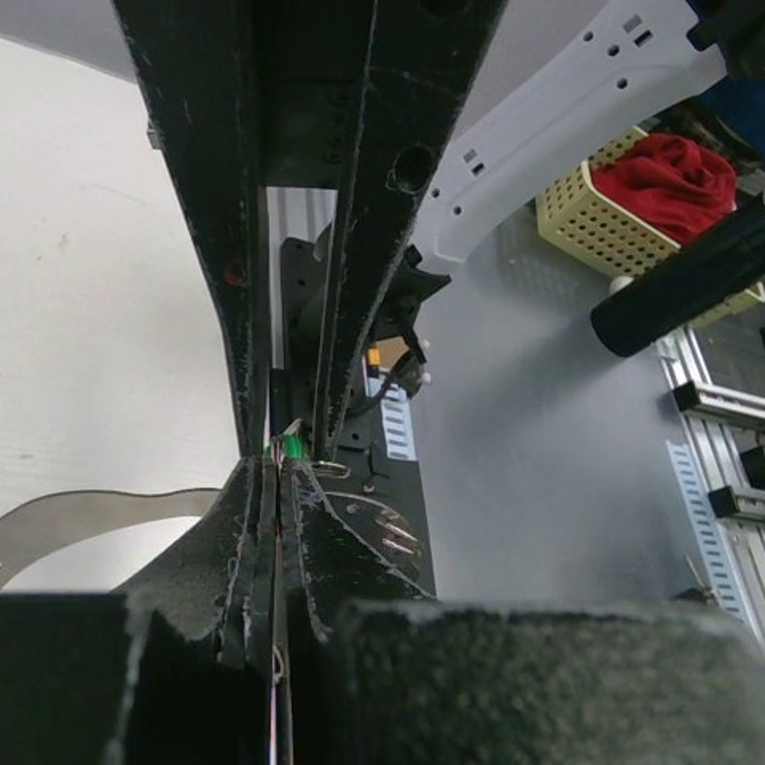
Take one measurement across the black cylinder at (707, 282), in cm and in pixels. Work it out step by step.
Physical span ≈ 6.3 cm
Edges: (687, 247), (719, 302)
Span in the image = √((719 − 687)² + (302 − 247)²) = 64 px
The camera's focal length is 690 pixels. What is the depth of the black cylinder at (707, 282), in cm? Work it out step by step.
Depth = focal length × physical span / span in the image = 690 × 6.3 / 64 = 67.9 cm
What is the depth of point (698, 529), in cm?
69.8
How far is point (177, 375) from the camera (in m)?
0.51
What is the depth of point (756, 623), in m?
0.67
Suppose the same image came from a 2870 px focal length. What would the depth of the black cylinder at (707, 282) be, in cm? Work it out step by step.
Depth = focal length × physical span / span in the image = 2870 × 6.3 / 64 = 282.5 cm
